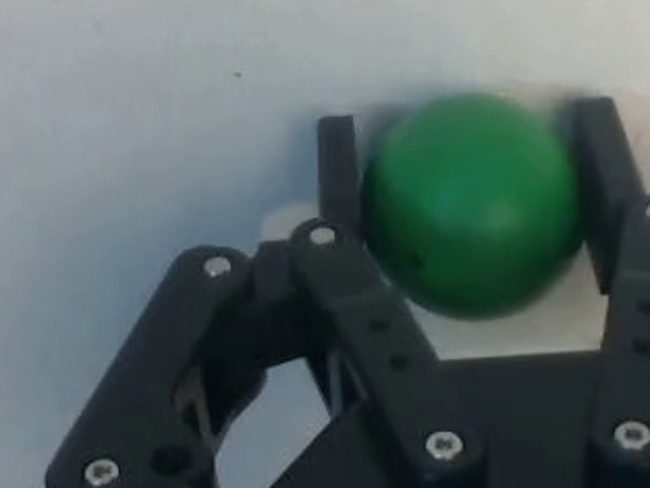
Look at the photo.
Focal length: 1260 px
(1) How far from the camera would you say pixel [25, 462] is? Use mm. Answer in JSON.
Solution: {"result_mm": 325}
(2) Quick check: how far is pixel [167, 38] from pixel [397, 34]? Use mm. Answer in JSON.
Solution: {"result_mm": 46}
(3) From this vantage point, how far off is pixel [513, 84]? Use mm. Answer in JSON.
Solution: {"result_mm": 257}
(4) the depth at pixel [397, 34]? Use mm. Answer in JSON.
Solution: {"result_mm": 253}
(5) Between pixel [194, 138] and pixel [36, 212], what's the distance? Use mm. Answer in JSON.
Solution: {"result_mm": 42}
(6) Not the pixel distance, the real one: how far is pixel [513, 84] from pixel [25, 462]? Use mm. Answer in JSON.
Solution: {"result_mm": 160}
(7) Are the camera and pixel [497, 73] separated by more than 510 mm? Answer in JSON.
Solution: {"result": false}
